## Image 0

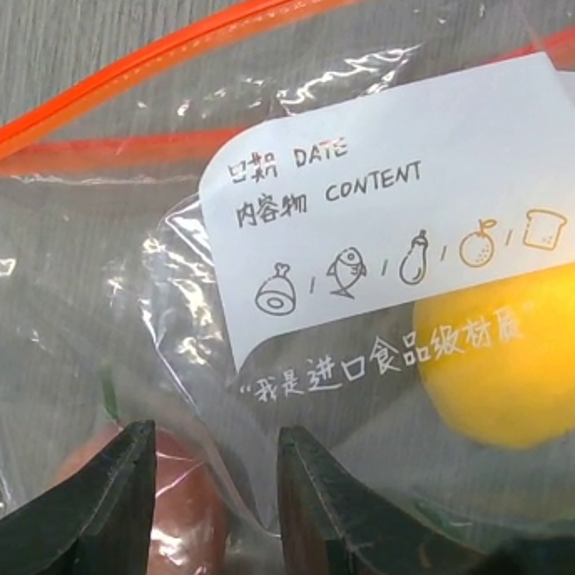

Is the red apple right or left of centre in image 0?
left

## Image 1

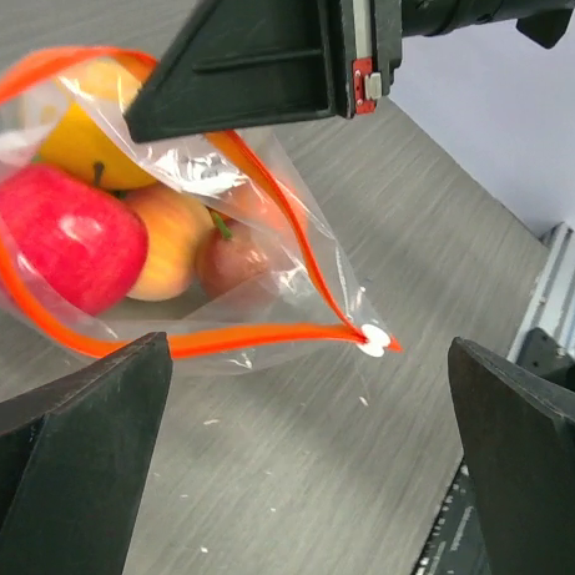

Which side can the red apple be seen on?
left

